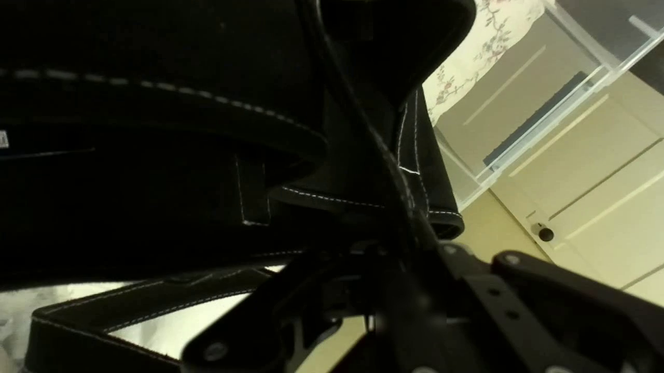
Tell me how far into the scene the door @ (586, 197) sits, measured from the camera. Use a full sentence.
From the lens, the door @ (586, 197) is about 153.0 cm away.

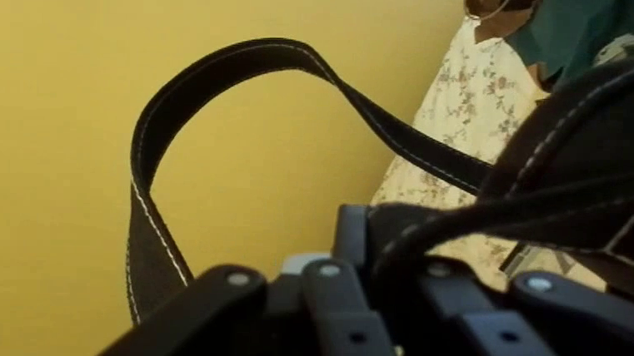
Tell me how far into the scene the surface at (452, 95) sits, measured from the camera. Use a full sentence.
From the lens, the surface at (452, 95) is about 139.7 cm away.

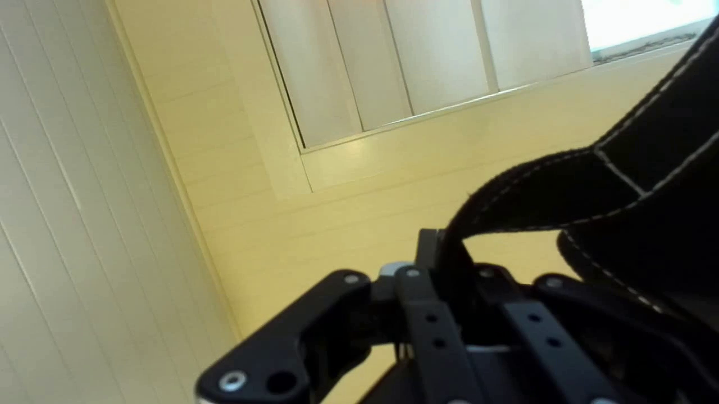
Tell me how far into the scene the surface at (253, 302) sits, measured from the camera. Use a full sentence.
From the lens, the surface at (253, 302) is about 123.0 cm away.

